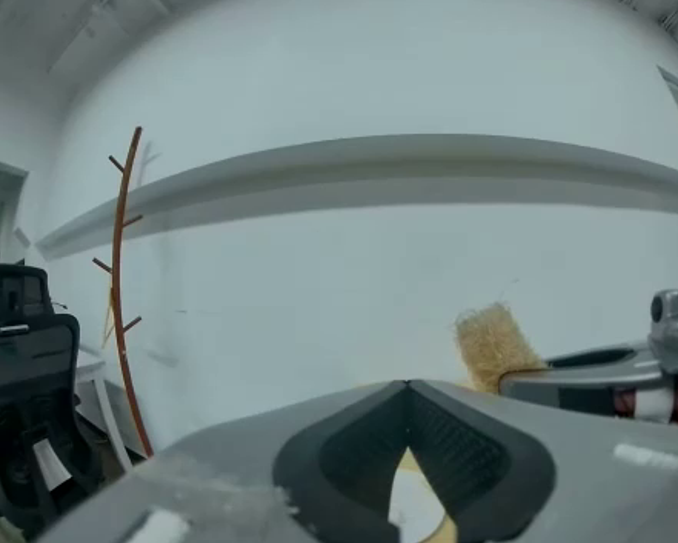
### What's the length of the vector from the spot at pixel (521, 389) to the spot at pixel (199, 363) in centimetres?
Around 109.8 cm.

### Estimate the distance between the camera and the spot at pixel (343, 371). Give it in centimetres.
Around 72.3 cm.

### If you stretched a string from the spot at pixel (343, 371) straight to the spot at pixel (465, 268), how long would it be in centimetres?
Around 49.8 cm.

